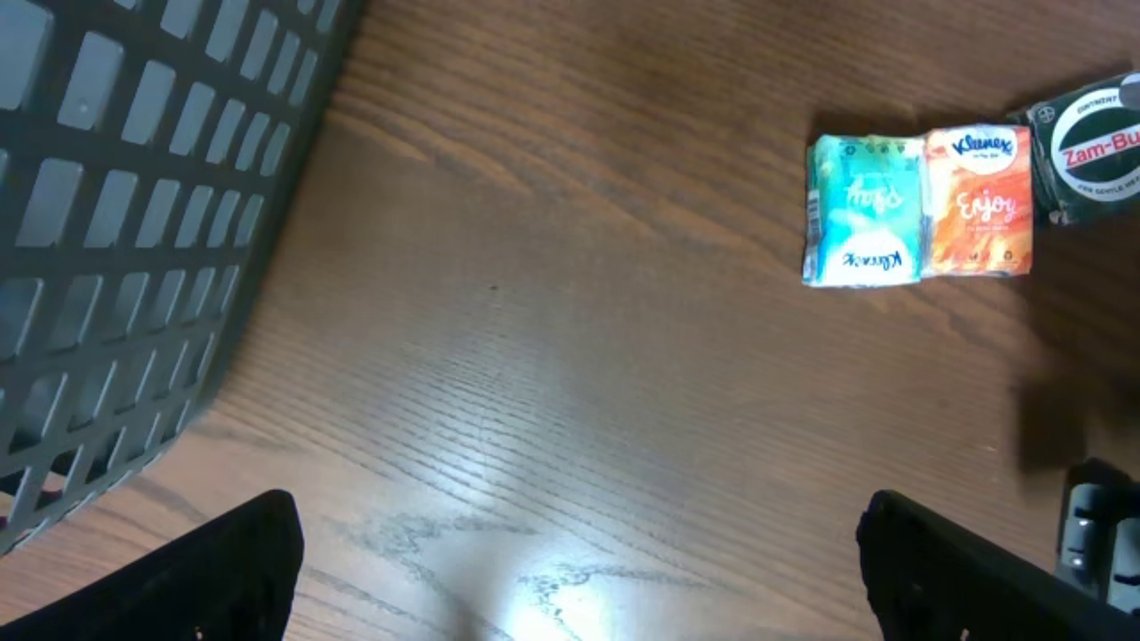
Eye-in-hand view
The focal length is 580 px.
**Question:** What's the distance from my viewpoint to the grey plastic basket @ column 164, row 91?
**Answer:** 18.3 centimeters

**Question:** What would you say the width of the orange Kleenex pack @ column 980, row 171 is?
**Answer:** 5.2 centimeters

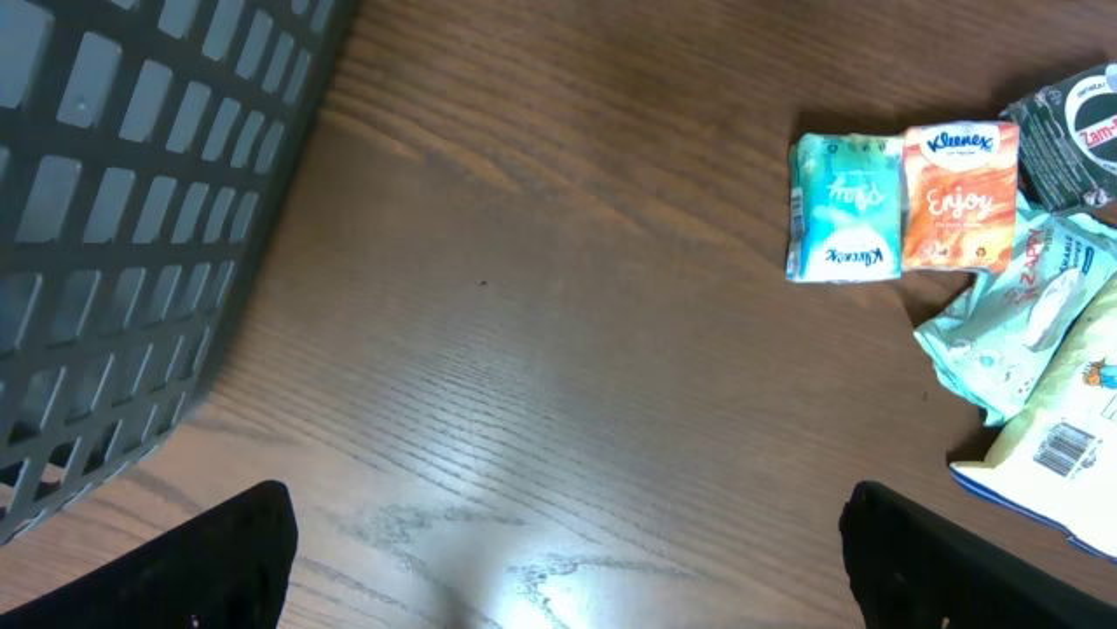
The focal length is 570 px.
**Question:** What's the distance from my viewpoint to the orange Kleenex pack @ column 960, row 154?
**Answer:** 27.9 centimeters

